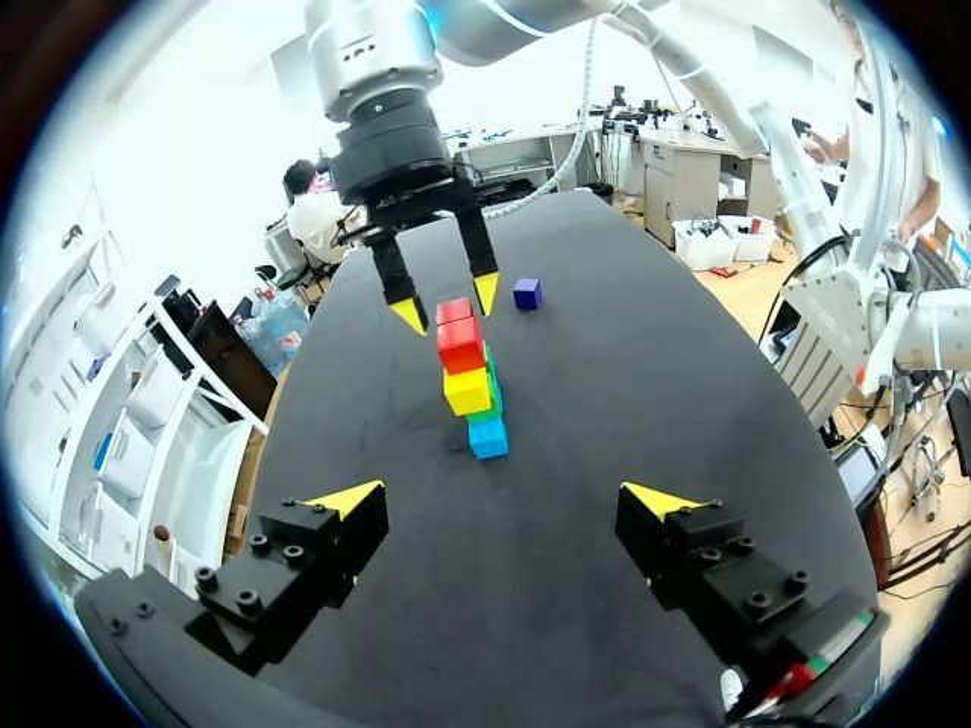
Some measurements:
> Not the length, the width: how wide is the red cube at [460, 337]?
Around 3.4 cm across.
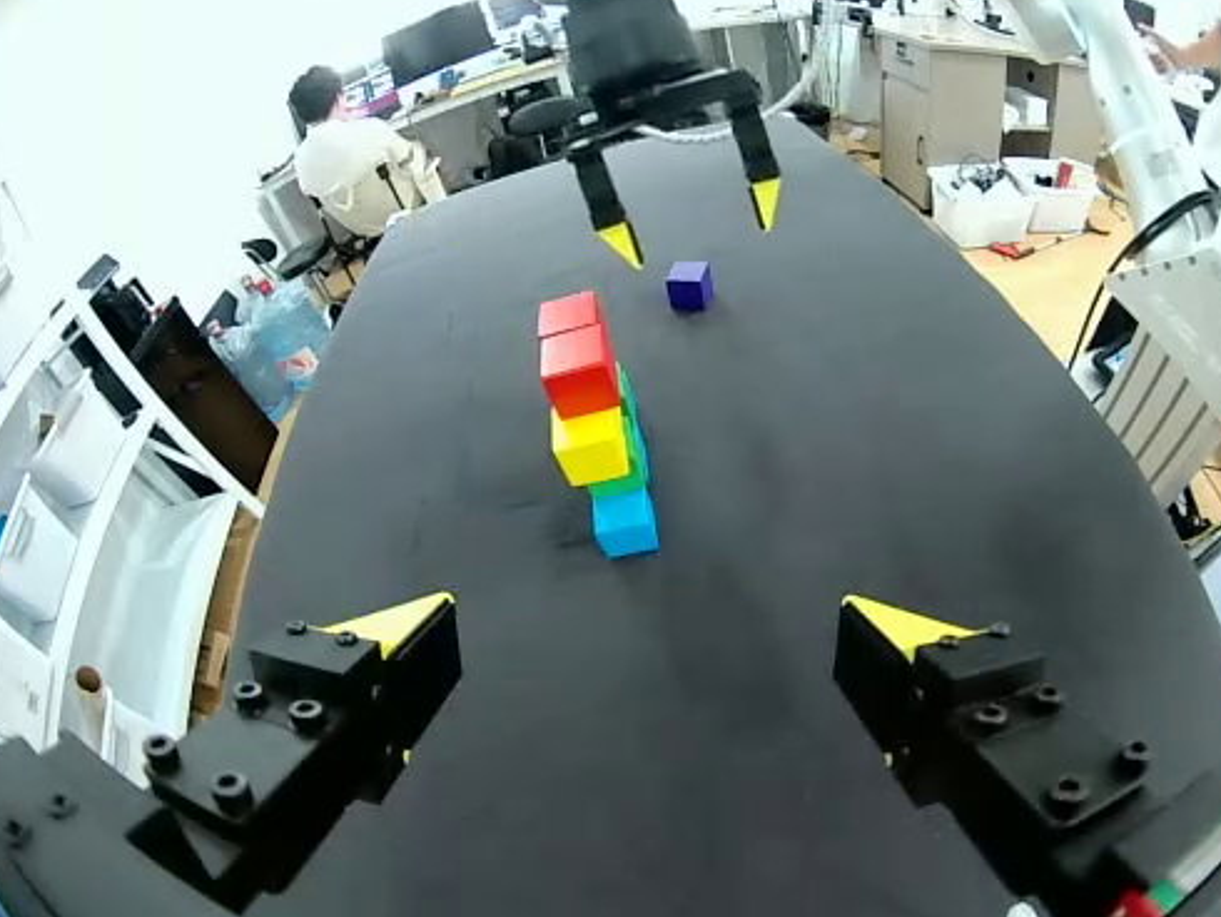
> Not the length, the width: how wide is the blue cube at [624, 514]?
Around 3.4 cm across.
